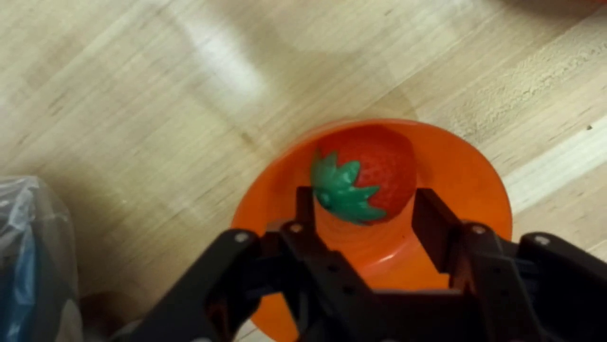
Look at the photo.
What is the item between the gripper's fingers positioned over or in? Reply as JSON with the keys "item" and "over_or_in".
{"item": "toy strawberry", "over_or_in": "orange dish"}
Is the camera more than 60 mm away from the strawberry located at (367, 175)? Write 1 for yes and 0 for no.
1
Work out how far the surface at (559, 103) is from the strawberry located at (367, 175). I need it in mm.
111 mm
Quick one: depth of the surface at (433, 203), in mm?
147 mm
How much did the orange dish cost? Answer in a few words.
Can't tell from the photo.
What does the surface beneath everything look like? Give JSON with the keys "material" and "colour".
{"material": "wood", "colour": "light tan"}
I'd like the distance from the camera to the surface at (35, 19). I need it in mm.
145 mm
